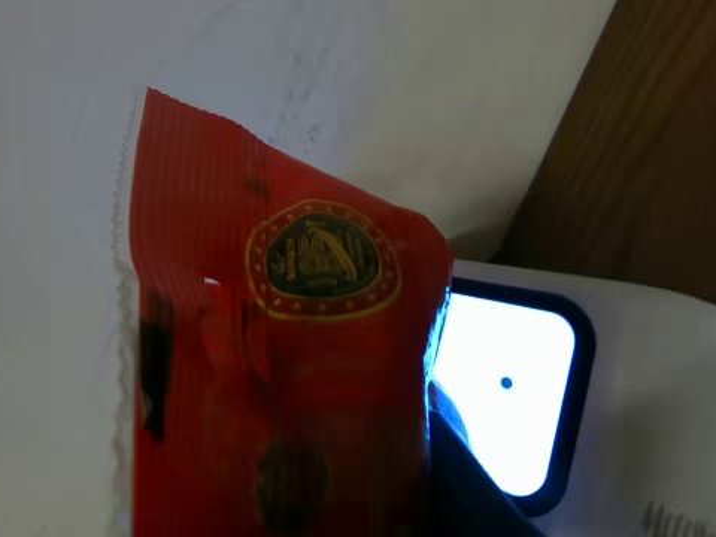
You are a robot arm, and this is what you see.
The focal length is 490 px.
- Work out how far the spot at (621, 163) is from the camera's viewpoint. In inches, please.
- I'd say 9.3 in.
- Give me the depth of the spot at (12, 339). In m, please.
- The camera is 0.188 m from the spot at (12, 339).
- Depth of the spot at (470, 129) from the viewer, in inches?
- 9.7 in, roughly.
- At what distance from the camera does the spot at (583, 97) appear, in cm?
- 26.5 cm, roughly.
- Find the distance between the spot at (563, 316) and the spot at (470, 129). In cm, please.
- Just about 12.1 cm.
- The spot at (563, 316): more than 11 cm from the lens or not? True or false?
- True
